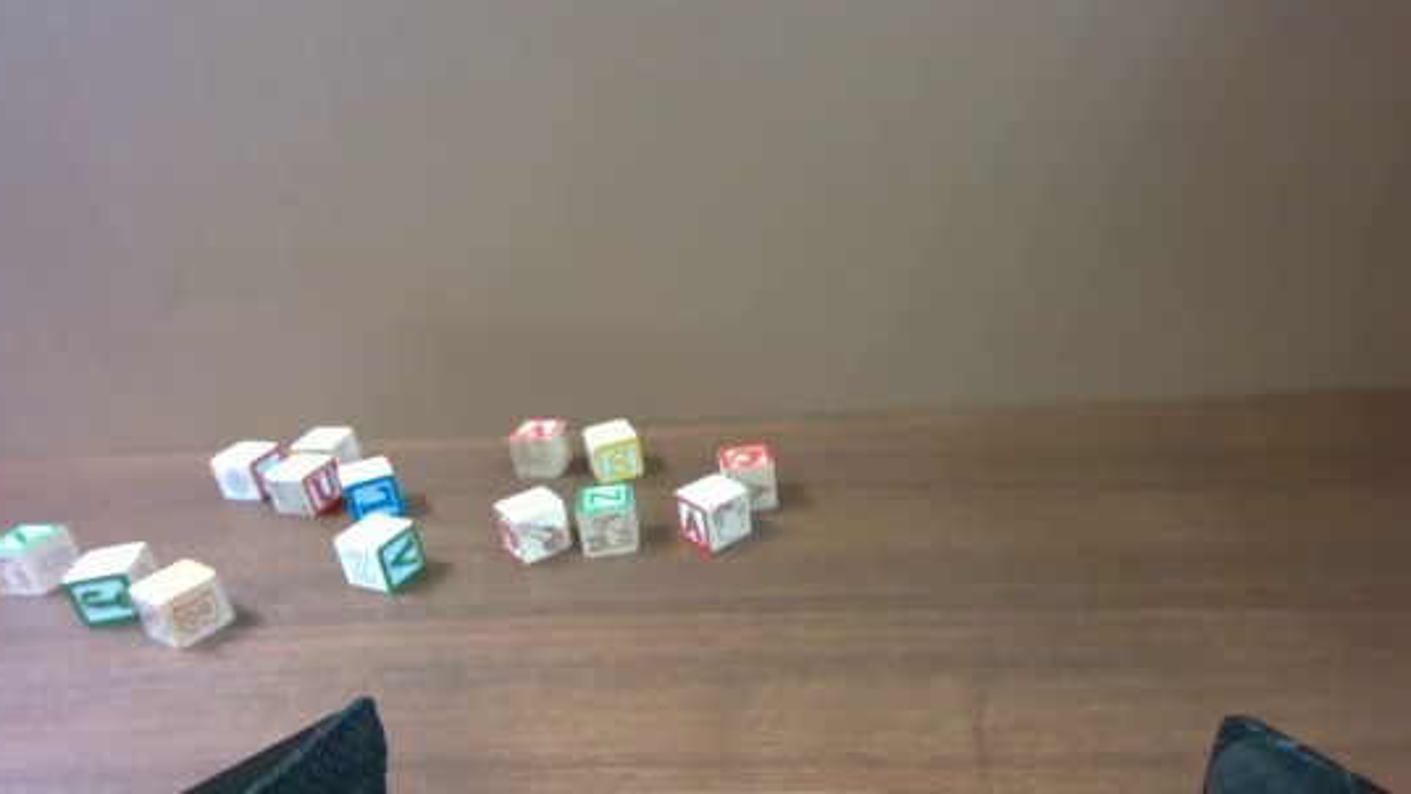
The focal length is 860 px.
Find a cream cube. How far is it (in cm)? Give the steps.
Location: (182, 603)
Endpoints: (164, 567), (200, 640)
Apparent size = √((200 - 164)² + (640 - 567)²) = 81 px
Physical size ≈ 4.1 cm
Distance = focal length × physical size / apparent size = 860 × 4.1 / 81 = 43.5 cm
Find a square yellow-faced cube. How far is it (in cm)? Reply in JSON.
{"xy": [613, 443], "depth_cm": 54.4}
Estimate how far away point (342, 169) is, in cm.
55.7
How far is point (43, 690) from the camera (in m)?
0.402
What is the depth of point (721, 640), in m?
0.406
